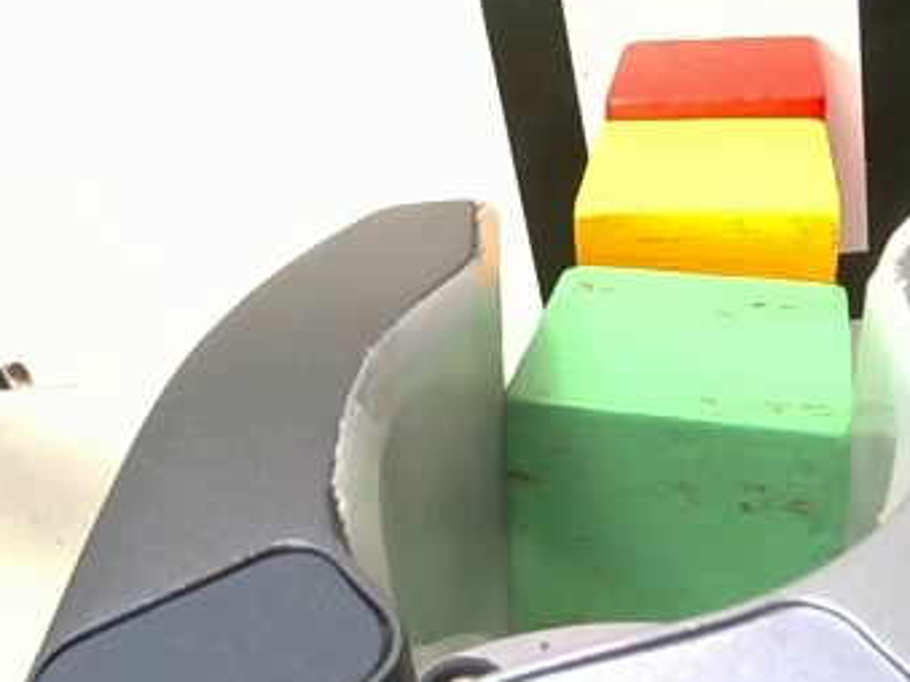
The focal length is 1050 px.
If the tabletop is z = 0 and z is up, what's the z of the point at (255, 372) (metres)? 0.161 meters
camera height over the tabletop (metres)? 0.231 meters
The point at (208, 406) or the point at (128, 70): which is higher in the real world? The point at (208, 406)
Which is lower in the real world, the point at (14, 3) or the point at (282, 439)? The point at (14, 3)
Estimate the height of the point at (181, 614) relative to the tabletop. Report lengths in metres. 0.185 meters
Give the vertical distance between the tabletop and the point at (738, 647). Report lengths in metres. 0.187 meters
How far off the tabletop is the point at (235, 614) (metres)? 0.185 meters
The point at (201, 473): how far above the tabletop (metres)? 0.173 meters
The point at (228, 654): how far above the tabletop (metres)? 0.188 meters
